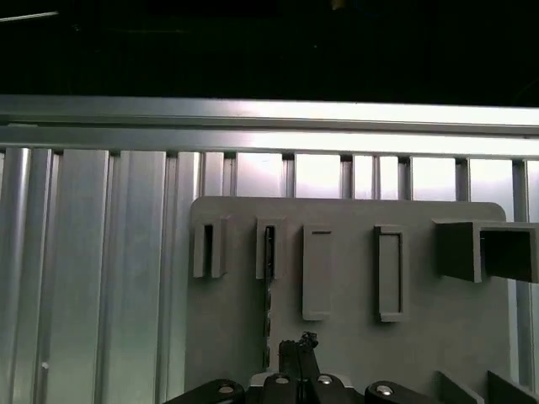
Estimate the grey holder block at column 392, row 244's real width, not how big it looks in the image.
-> 1.9 cm.
The grey holder block at column 392, row 244 to the grey holder tray at column 371, row 273, how far?
1. 6.5 cm 2. 2.4 cm 3. 3.9 cm 4. 10.9 cm
-> 2. 2.4 cm
Actual length of the grey holder block at column 392, row 244, please.
1. 18.1 cm 2. 5.9 cm 3. 10.3 cm 4. 31.8 cm
-> 2. 5.9 cm
depth of the grey holder block at column 392, row 244
1. 8.5 cm 2. 5.4 cm 3. 13.3 cm 4. 20.9 cm
-> 4. 20.9 cm
